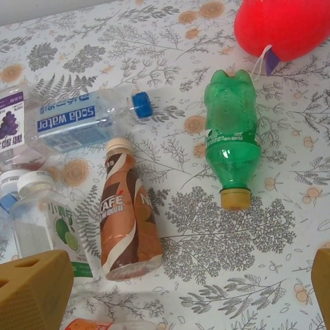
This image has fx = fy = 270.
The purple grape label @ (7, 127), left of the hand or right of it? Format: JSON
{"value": "left"}

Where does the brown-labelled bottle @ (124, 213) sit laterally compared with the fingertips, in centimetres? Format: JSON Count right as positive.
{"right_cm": -6.6}

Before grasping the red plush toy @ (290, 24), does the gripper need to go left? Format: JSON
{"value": false}

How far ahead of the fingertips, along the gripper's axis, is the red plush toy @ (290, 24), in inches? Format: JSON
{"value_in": 10.4}

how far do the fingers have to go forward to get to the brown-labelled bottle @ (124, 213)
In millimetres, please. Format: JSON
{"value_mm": 152}

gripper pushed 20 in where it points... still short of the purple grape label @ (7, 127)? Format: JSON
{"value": false}

